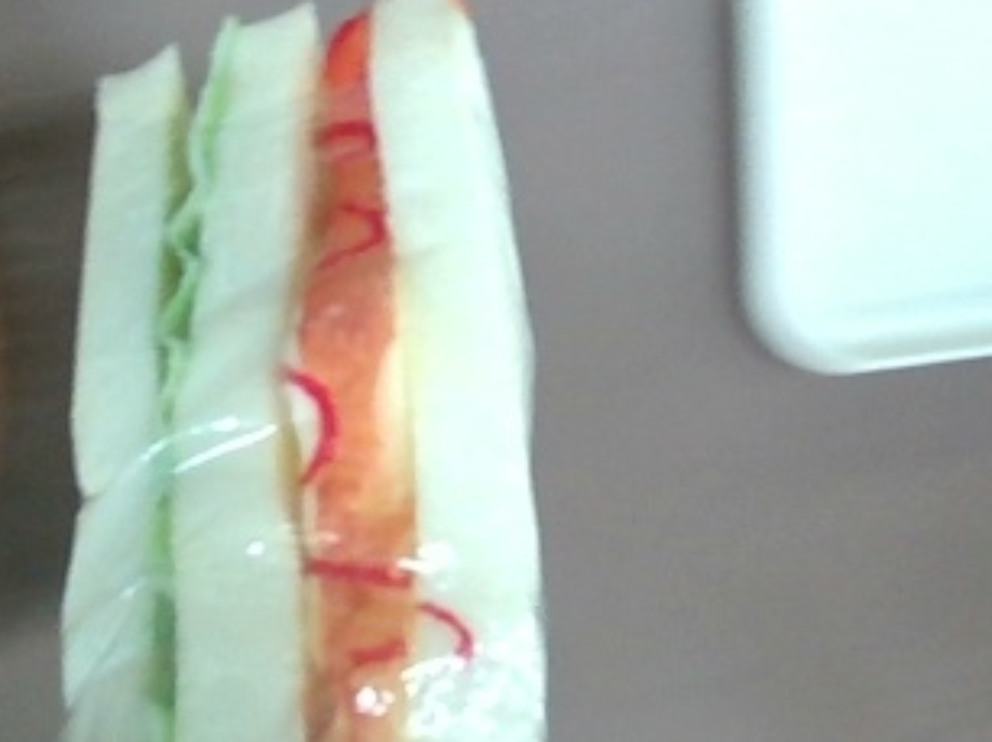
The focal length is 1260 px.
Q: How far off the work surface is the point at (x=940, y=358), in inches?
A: 0.0 in
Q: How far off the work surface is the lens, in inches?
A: 14.2 in
